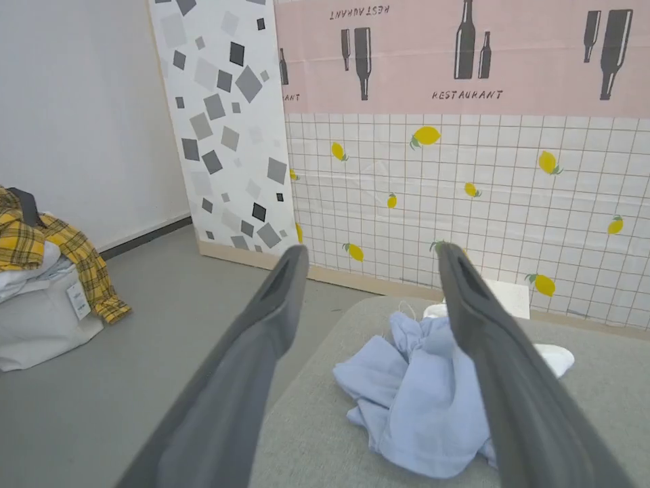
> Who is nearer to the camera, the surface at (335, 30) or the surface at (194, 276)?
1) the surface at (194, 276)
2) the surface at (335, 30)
2
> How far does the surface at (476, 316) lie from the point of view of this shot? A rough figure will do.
3 inches.
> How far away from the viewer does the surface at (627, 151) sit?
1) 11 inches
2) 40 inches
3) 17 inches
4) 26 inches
4
